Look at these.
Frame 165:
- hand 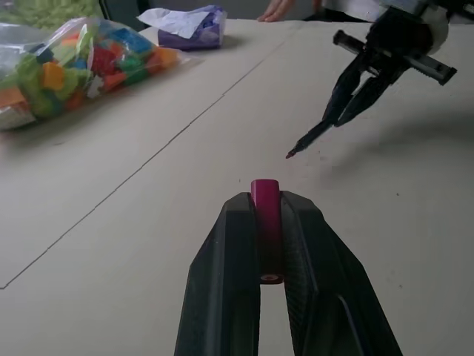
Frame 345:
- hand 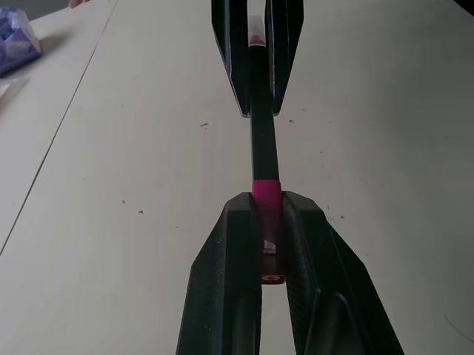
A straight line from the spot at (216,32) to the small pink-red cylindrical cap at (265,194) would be 7.1 cm long.
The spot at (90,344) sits 14.4 cm from the camera.
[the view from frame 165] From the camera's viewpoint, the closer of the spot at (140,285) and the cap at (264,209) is the cap at (264,209).
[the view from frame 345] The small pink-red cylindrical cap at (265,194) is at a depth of 9.3 cm.
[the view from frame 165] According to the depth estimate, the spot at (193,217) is 22.8 cm from the camera.
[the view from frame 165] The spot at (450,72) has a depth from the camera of 21.2 cm.
